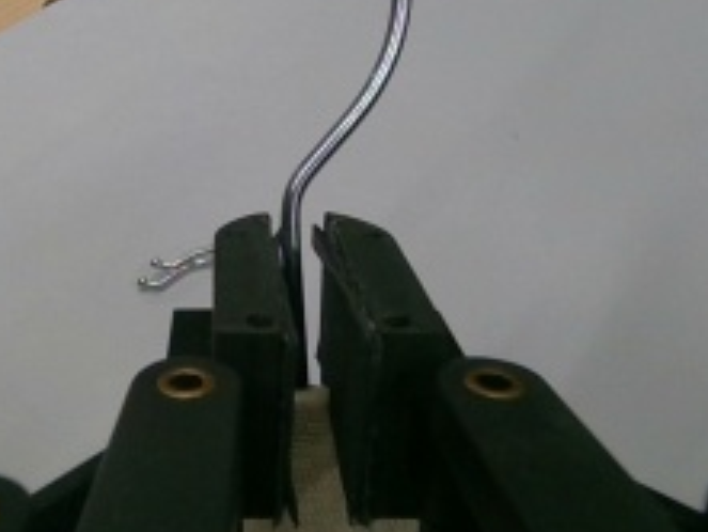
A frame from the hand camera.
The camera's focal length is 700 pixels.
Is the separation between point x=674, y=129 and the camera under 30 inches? Yes.
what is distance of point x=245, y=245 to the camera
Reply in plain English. Maybe 4.0 inches.
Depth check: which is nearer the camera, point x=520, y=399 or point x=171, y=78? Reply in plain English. That's point x=520, y=399.
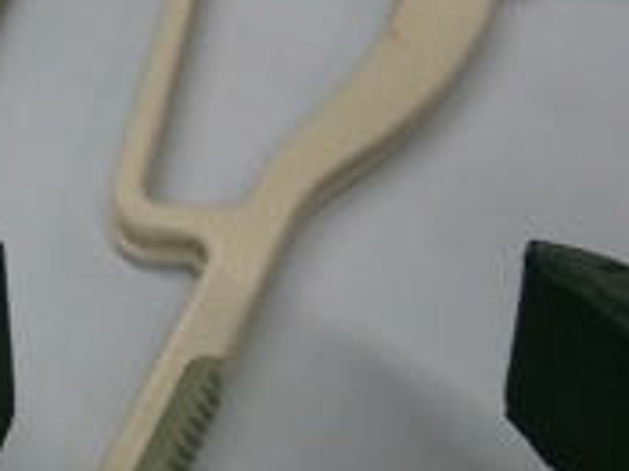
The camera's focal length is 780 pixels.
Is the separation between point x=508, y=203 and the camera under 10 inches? Yes.
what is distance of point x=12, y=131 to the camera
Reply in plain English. Maybe 6.6 inches.
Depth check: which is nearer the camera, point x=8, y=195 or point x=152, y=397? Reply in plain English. That's point x=152, y=397.
